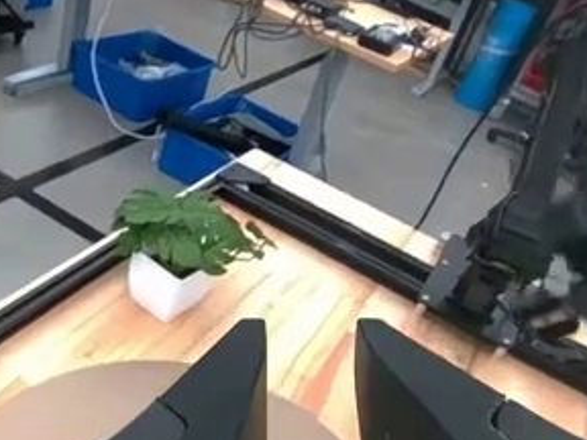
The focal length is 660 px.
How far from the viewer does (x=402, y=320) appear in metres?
0.808

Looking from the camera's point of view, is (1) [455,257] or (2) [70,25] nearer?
(1) [455,257]

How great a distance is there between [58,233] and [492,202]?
7.175 feet

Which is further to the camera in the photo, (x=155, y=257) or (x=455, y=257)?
(x=455, y=257)

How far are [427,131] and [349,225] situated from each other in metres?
3.115

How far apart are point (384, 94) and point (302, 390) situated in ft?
12.180

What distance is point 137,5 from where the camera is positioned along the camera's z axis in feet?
12.183

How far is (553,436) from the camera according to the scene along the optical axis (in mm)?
68

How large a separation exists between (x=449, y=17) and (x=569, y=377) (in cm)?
387.6

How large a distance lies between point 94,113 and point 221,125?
0.593 m

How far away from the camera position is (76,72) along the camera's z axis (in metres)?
2.961

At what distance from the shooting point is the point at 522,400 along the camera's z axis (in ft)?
2.472

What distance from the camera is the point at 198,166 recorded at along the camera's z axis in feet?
8.398

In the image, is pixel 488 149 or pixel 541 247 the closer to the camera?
pixel 541 247

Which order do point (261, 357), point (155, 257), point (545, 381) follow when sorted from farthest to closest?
point (545, 381)
point (155, 257)
point (261, 357)

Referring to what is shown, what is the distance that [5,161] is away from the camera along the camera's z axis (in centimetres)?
232.8

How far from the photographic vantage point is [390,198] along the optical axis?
9.927ft

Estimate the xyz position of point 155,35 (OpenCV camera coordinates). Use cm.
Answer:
(-68.0, -90.4, 322.5)

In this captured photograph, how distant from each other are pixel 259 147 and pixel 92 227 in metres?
0.794

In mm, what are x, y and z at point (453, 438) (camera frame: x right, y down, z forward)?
(16, 22, 67)

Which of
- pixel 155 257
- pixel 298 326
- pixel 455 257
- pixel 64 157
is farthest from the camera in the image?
pixel 64 157

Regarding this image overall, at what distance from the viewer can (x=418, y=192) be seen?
3.183 meters

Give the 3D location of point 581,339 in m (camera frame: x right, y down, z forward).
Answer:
(0.373, 0.155, 0.873)
